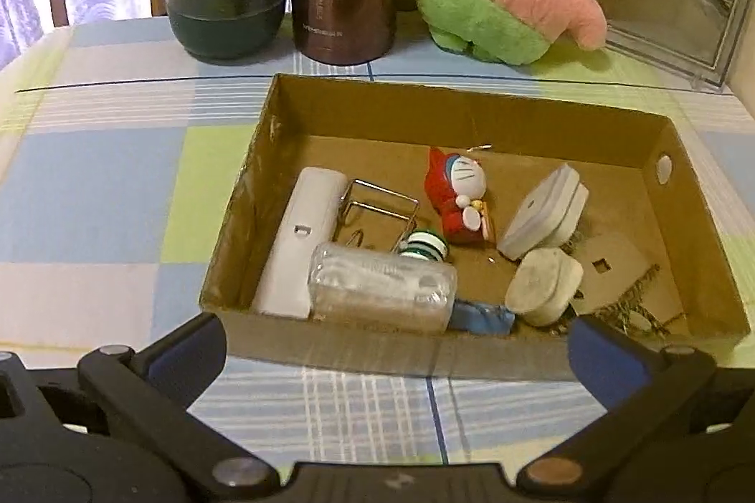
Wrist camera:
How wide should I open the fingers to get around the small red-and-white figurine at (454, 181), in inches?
1.6 inches
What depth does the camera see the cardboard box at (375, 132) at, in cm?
44.6 centimeters
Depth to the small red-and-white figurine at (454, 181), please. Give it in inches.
14.7 inches
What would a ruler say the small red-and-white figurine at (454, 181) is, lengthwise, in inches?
2.5 inches
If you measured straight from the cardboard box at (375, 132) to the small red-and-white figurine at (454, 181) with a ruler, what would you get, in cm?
10.2 centimeters
